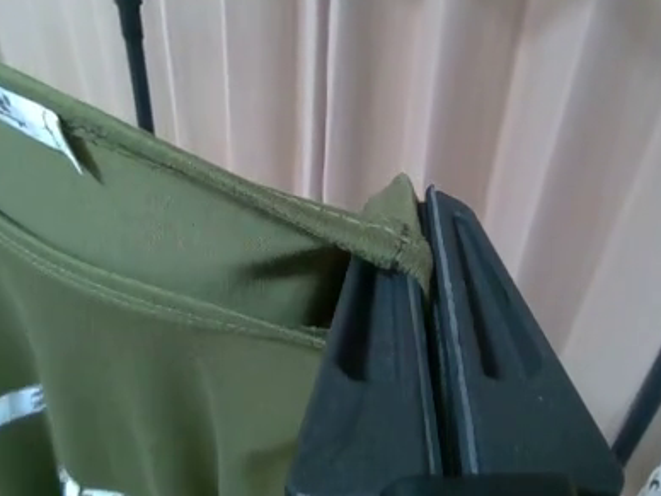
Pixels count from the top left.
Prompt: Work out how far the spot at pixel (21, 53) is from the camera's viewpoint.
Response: 50.7 inches

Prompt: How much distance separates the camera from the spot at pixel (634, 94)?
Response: 24.2 inches

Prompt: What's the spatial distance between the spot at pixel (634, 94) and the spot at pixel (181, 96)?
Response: 30.5 inches

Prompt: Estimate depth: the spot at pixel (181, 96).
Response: 41.3 inches

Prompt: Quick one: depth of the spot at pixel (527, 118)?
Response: 28.0 inches

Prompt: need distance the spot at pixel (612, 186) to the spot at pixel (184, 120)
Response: 30.5 inches

